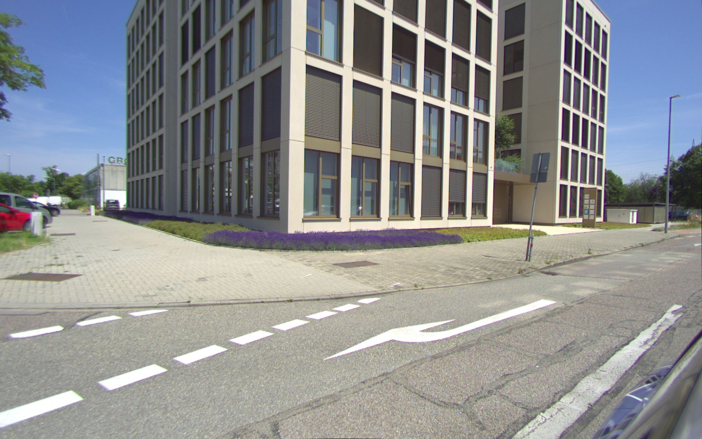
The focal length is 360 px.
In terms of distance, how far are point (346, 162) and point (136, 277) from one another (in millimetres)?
11182

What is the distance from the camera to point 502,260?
11.7m

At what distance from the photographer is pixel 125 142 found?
150 feet

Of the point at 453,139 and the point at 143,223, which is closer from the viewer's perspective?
the point at 143,223

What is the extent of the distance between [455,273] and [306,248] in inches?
193

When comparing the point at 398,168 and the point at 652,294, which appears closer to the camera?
the point at 652,294

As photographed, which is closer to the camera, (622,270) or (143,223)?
(622,270)

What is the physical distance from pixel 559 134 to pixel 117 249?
3592 cm

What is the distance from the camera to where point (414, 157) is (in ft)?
67.4

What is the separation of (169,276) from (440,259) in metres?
7.77

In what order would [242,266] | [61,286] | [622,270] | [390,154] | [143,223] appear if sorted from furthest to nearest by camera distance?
[143,223] → [390,154] → [622,270] → [242,266] → [61,286]

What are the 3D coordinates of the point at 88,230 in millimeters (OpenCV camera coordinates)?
(-13214, 741, 18603)

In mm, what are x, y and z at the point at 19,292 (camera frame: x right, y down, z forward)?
(-5743, 1311, 6374)

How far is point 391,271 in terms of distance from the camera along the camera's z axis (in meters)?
9.22

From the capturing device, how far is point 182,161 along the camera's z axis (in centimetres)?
2757

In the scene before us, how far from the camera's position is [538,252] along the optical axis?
539 inches

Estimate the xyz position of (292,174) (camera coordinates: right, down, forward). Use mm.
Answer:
(-2281, -1663, 15434)

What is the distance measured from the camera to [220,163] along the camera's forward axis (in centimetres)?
2173

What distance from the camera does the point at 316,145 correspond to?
640 inches

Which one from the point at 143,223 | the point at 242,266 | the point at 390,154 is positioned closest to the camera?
the point at 242,266

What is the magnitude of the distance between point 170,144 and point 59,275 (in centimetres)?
2639

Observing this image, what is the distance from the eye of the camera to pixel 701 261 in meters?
12.0

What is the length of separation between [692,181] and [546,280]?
89.8 m
